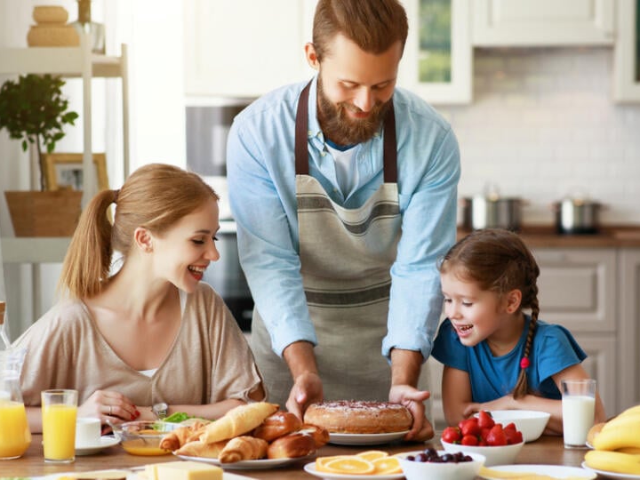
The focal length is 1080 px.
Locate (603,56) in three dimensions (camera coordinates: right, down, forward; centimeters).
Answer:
(144, -93, 549)

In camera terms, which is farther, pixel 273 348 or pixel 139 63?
pixel 139 63

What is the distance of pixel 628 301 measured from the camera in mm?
4887

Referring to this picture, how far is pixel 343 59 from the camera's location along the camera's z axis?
2082 mm

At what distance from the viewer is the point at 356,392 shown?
2.48m

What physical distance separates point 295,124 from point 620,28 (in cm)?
319

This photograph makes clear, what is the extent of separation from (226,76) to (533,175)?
5.43 feet

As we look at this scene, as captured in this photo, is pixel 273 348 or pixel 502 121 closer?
pixel 273 348

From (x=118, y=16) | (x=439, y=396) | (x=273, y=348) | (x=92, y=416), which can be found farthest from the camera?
(x=439, y=396)

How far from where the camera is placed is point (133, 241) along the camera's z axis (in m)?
2.22

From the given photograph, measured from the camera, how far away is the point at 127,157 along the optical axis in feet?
10.6

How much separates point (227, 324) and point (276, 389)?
0.30 meters

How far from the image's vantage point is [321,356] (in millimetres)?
2479

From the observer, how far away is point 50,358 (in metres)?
2.09

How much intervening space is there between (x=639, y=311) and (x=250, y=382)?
3167 millimetres

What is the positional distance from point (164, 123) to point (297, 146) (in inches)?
51.0

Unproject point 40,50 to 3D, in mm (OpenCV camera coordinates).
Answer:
(-742, -504, 2869)

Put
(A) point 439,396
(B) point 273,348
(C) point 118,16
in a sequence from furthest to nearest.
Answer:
(A) point 439,396 → (C) point 118,16 → (B) point 273,348

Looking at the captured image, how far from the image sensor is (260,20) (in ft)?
16.9

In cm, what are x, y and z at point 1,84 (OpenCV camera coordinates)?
(-88, -43, 298)

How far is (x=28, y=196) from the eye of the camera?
2916 millimetres

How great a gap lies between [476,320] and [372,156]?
0.43 meters

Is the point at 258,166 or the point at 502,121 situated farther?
the point at 502,121
